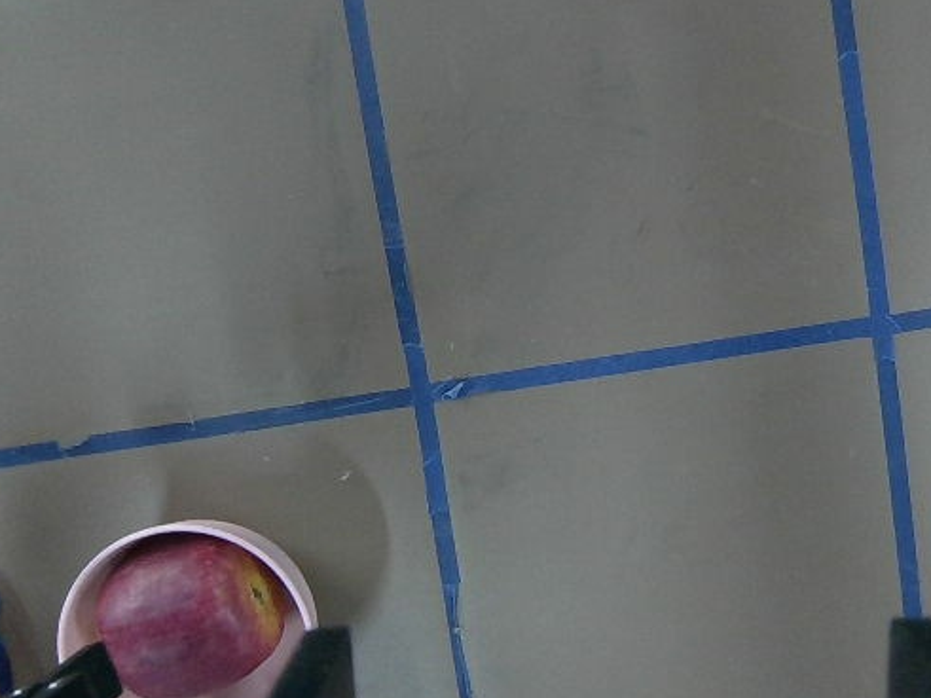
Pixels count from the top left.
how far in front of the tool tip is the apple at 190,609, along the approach 8.8 in
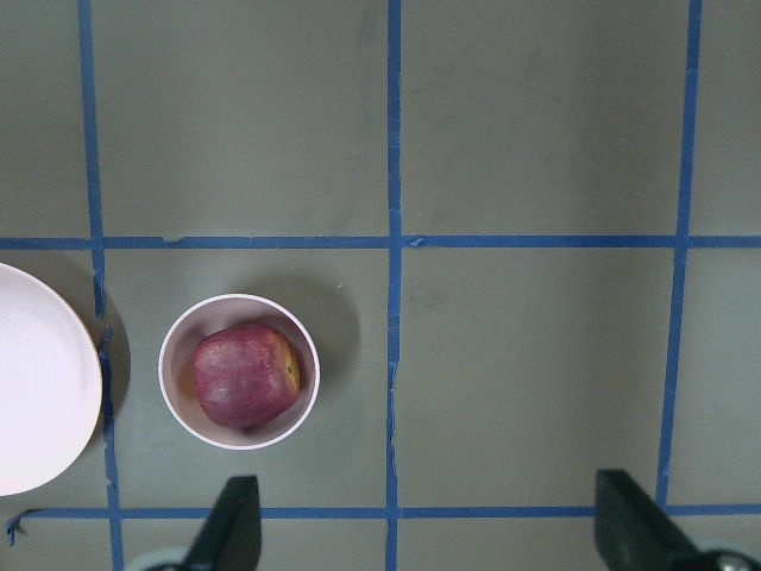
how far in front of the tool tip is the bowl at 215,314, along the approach 10.7 in
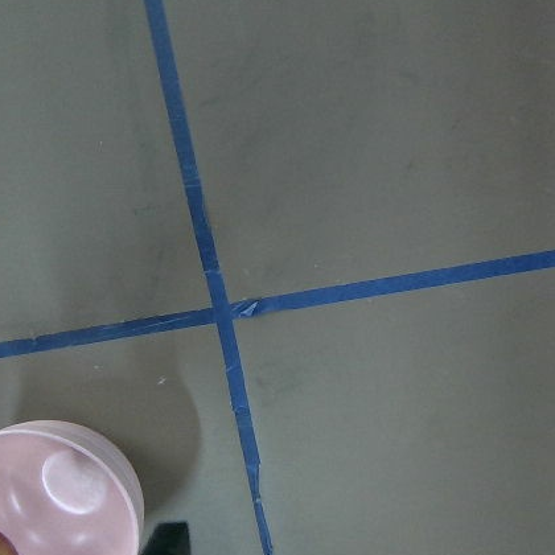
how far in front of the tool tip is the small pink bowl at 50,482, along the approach 8.9 in
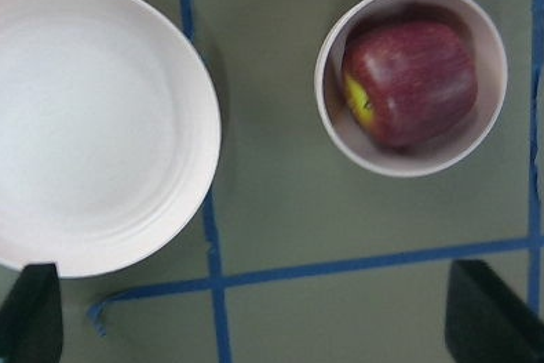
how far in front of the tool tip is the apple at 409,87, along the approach 9.2 in
